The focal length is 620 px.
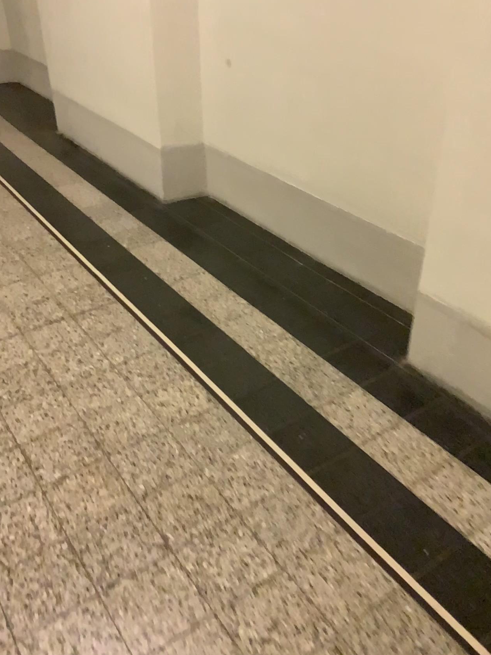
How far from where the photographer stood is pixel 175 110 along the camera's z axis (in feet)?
10.6

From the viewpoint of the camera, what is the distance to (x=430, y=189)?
2.19 meters

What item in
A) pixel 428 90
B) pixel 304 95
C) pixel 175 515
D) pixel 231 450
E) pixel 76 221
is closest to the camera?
pixel 175 515

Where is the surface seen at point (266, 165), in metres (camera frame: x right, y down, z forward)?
(0.11, -0.80, 3.06)

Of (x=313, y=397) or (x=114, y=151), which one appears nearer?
(x=313, y=397)

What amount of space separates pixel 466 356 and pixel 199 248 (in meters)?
1.48

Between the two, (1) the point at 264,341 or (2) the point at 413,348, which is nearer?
(2) the point at 413,348

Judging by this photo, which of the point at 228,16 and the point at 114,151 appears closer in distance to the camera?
the point at 228,16

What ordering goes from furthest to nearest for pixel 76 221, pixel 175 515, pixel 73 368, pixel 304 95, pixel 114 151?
pixel 114 151
pixel 76 221
pixel 304 95
pixel 73 368
pixel 175 515

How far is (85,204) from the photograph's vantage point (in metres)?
3.51

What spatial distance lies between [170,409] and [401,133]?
1.29 meters

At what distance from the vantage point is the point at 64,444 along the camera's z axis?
1937 millimetres

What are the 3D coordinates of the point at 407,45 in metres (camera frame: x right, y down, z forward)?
(0.56, -0.97, 2.10)

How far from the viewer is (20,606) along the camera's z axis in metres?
1.50

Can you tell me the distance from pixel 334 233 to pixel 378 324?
1.73 feet

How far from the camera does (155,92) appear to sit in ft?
10.4

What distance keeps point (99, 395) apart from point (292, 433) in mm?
675

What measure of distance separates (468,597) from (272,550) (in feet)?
1.57

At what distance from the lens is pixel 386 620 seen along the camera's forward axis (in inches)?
57.2

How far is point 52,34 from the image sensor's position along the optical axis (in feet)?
13.8

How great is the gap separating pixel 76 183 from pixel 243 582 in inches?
113

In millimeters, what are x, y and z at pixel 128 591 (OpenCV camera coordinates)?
(-280, 633, 1529)

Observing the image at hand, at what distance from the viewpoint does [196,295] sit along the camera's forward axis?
2.67 m
